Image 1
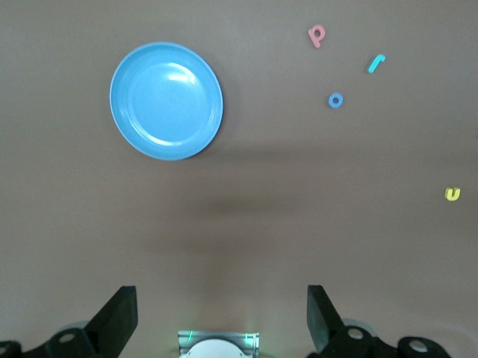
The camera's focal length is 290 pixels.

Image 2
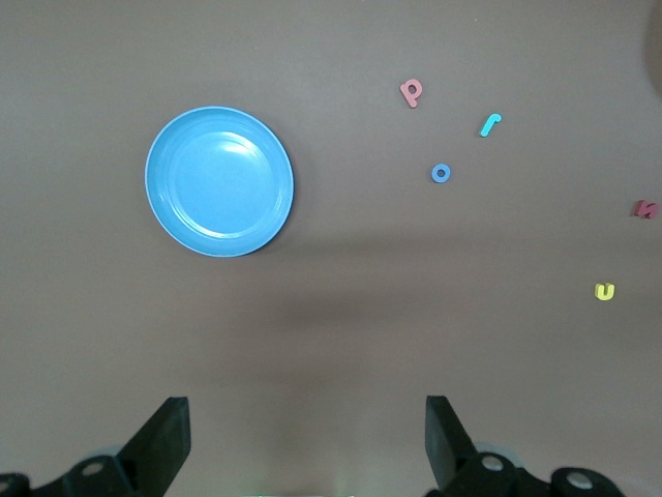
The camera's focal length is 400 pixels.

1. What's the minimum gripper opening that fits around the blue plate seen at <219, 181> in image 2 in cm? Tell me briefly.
Probably around 19.8 cm.
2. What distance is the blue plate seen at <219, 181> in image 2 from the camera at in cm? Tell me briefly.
Close to 54.8 cm.
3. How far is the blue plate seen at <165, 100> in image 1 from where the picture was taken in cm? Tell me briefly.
Around 51.7 cm.
